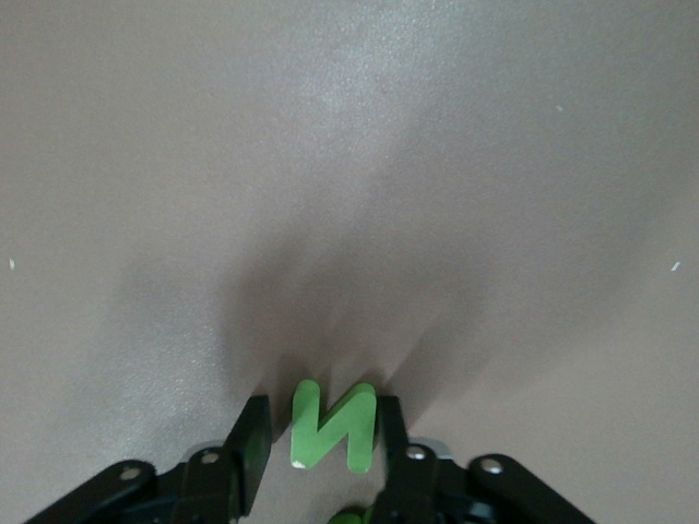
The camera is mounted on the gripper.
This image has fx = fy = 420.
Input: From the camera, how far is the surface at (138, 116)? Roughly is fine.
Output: 14 cm.
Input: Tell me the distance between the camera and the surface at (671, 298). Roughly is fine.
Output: 15 cm.
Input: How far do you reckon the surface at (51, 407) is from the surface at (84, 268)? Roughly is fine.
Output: 6 cm.
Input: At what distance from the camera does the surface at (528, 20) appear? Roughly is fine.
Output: 14 cm.
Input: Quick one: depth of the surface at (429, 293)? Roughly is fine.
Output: 15 cm.
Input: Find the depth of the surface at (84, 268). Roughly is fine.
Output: 15 cm.
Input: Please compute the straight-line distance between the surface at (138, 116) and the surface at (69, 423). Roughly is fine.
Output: 11 cm.
